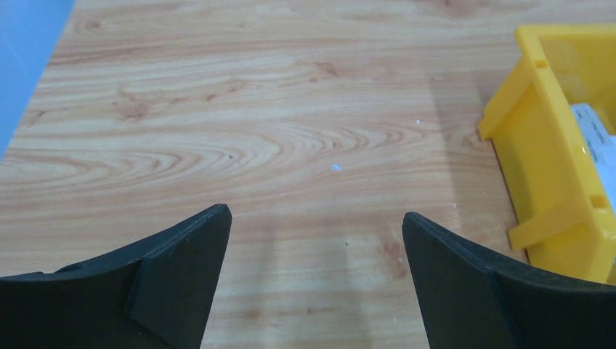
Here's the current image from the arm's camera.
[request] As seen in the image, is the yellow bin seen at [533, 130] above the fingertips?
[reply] yes
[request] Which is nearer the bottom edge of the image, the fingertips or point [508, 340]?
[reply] point [508, 340]
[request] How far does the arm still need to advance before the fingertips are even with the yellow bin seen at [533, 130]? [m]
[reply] about 0.070 m
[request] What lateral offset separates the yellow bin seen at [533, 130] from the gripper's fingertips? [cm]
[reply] right: 13.8 cm
